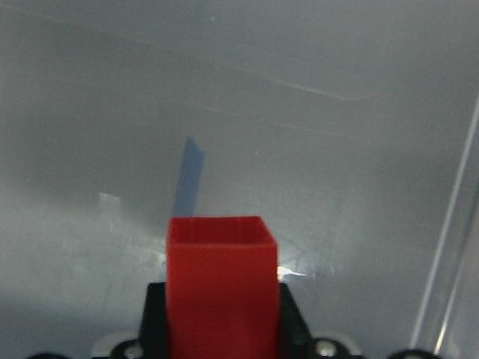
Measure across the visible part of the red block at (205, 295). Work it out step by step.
True span ≈ 3.2 cm
Opposite edges: (166, 296), (278, 294)
Apparent span = √((278 - 166)² + (296 - 294)²) = 112 px
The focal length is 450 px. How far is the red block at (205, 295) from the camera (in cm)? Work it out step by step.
Depth = focal length × true span / apparent span = 450 × 3.2 / 112 = 12.9 cm
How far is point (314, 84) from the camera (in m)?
0.213
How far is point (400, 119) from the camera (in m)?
0.217
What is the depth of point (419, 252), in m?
0.222
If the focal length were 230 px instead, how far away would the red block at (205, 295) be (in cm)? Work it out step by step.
Depth = focal length × true span / apparent span = 230 × 3.2 / 112 = 6.6 cm
